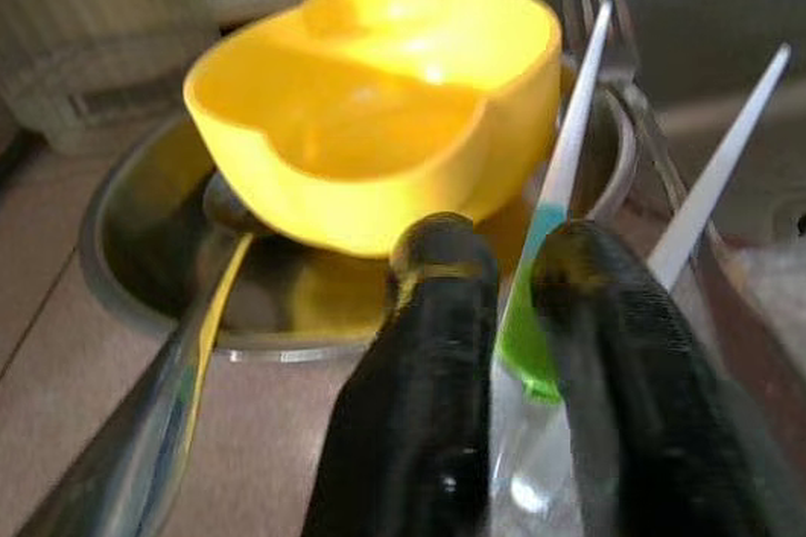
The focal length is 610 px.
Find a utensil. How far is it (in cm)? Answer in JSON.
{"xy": [72, 525], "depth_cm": 9.0}
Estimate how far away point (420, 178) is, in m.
0.129
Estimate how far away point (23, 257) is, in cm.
21.8
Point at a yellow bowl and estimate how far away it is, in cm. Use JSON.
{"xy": [390, 102], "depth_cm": 22.6}
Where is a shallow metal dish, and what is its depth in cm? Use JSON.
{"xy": [295, 286], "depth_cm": 16.7}
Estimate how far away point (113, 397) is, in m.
0.163
